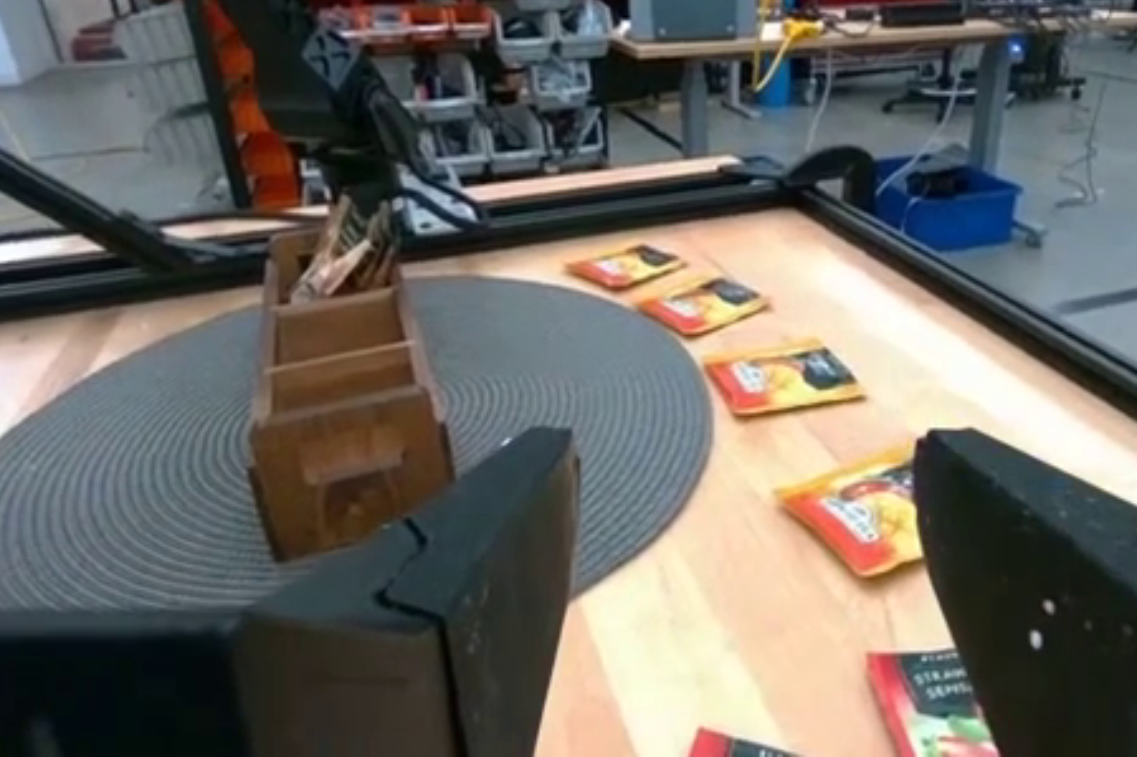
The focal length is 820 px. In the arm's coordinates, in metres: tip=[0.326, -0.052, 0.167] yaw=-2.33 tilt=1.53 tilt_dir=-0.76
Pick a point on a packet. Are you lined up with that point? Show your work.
Packet: pixel (852, 505)
Where the gripper would land if lowered straight down: below the image
Gap right in the image ~ 0.064 m
Gap up in the image ~ 0.204 m
Image right, in the arm's axes = (cos(yaw), sin(yaw)) = (cos(-2.33), sin(-2.33)) = (-0.688, -0.725)
Image up, in the arm's axes = (-sin(yaw), cos(yaw)) = (0.725, -0.688)
Move = gap right * image right + gap up * image up = 0.064 * (-0.688, -0.725) + 0.204 * (0.725, -0.688) = (0.104, -0.187) m
Target = tip + move = (0.326, -0.052) + (0.104, -0.187) = (0.430, -0.239) m
Distance to move = sqrt(0.104**2 + (-0.187)**2) = 0.214 m
Lined up (within 0.02 m)? 0.214 >= 0.02, so no
